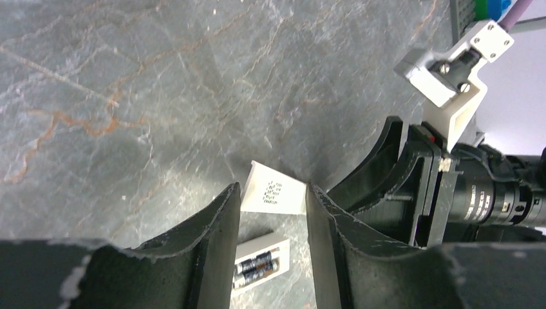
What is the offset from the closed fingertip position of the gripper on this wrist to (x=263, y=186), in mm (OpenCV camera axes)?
(-6, -1, 16)

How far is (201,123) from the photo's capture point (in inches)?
7.83

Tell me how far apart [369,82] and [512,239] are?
29.3 cm

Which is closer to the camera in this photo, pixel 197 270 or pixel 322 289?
pixel 197 270

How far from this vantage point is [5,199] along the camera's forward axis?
139 millimetres

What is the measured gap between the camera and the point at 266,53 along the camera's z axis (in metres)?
0.225

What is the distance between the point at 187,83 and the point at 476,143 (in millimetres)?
659

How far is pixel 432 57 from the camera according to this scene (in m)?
0.184

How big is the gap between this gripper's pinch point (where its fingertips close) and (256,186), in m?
0.015

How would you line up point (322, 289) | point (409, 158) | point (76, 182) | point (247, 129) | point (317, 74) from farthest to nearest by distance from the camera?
point (317, 74), point (247, 129), point (409, 158), point (76, 182), point (322, 289)

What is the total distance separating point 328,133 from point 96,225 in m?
0.214

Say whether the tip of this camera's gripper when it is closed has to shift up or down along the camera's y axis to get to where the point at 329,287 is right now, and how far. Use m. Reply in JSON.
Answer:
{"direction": "down", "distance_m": 0.020}

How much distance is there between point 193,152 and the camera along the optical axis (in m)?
0.199

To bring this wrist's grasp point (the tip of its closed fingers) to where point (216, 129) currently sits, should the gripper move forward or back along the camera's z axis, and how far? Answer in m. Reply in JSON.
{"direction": "forward", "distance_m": 0.058}

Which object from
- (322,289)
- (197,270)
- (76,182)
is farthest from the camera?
(76,182)

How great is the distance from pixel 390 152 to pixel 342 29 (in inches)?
5.19

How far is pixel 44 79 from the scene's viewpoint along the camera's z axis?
0.463 feet

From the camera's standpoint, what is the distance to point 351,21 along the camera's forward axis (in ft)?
0.936

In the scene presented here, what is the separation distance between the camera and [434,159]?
0.178 metres

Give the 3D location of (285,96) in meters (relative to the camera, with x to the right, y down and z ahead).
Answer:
(0.007, -0.051, 0.244)

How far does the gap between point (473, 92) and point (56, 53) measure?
249 mm

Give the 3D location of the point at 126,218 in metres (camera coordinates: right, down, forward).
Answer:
(-0.097, 0.041, 0.177)

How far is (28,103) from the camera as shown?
139 mm

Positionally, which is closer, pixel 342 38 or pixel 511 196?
pixel 511 196

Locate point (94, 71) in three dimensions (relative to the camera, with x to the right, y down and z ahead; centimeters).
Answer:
(-10.3, -4.7, 15.4)

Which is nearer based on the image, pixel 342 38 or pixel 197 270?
pixel 197 270
